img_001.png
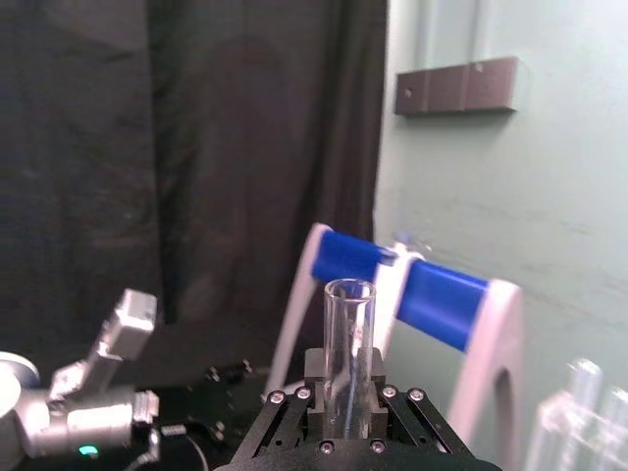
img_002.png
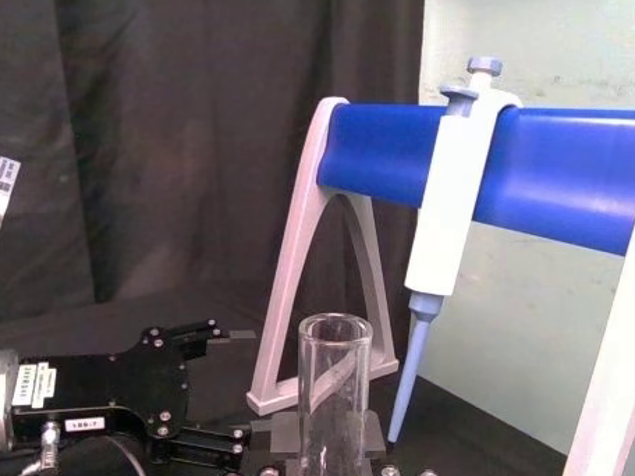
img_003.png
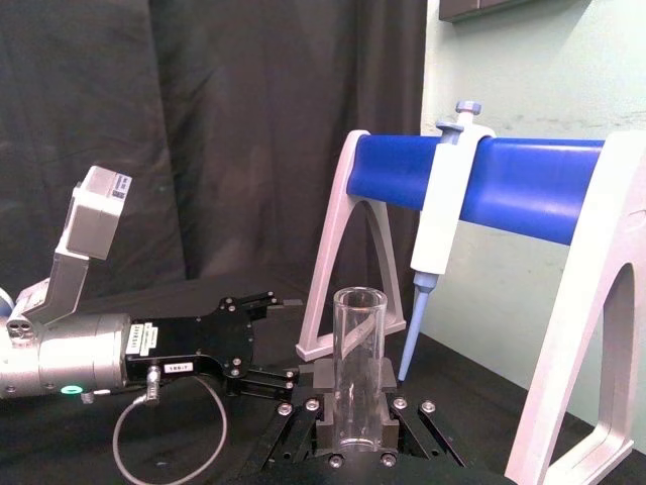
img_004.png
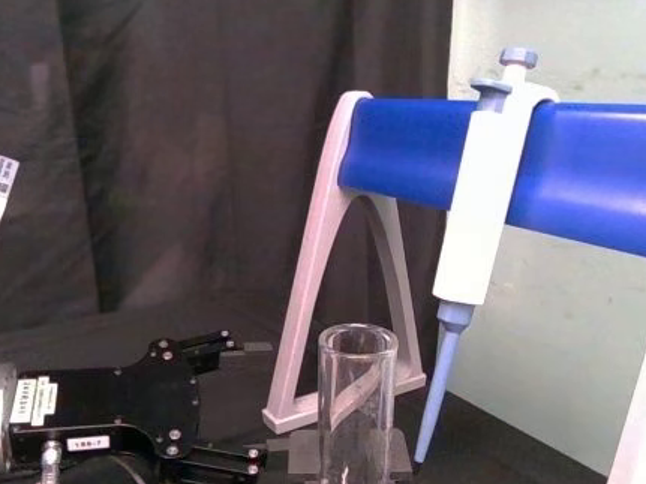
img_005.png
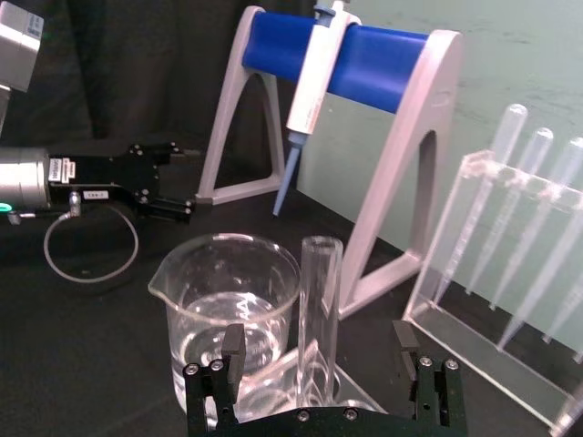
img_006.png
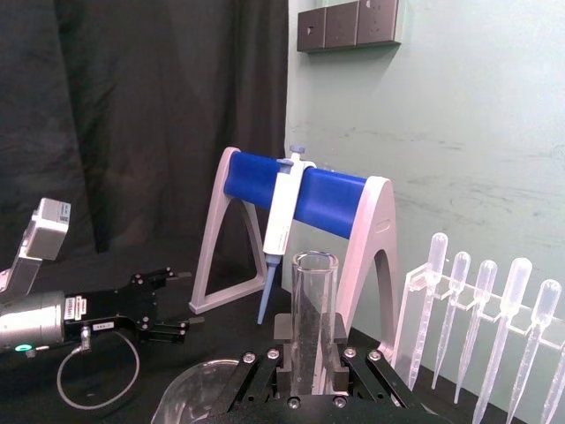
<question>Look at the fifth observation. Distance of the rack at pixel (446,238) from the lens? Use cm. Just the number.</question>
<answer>33.8</answer>
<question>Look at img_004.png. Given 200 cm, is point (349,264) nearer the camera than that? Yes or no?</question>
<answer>yes</answer>
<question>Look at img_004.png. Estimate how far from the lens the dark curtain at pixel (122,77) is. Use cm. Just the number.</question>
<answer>68.8</answer>
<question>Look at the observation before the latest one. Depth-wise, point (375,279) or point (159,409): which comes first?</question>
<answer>point (159,409)</answer>
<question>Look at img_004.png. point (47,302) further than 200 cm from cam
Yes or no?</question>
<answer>no</answer>
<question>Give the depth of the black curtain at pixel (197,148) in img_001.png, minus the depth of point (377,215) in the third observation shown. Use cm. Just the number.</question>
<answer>26.1</answer>
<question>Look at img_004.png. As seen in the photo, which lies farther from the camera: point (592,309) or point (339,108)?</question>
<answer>point (592,309)</answer>
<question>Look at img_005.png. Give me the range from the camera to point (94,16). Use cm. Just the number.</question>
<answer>63.7</answer>
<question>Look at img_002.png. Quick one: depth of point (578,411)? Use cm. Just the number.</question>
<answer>77.5</answer>
